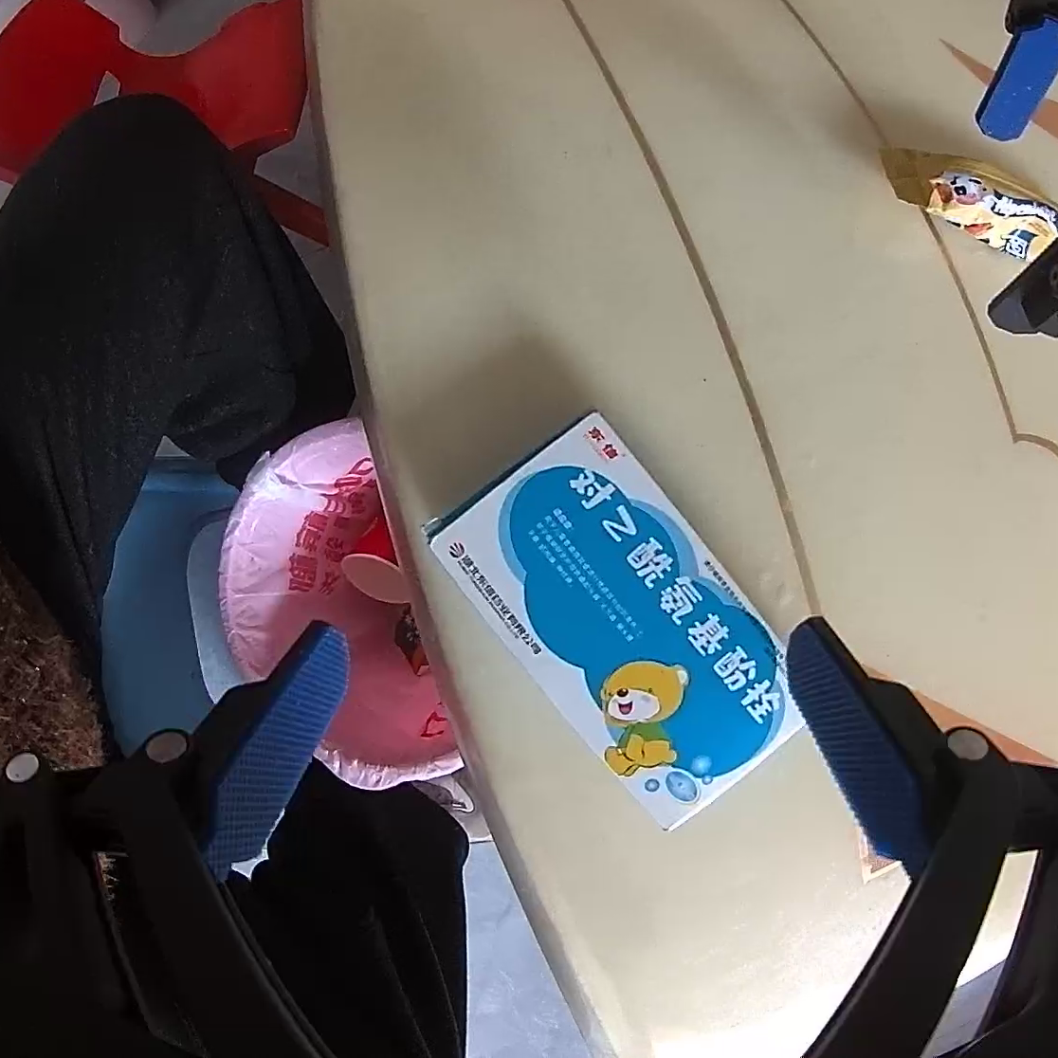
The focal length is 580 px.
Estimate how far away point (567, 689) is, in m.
0.15
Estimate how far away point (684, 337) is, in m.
0.18
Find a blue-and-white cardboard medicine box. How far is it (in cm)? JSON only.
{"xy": [621, 622], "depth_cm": 15.1}
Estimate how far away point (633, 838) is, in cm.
16.6
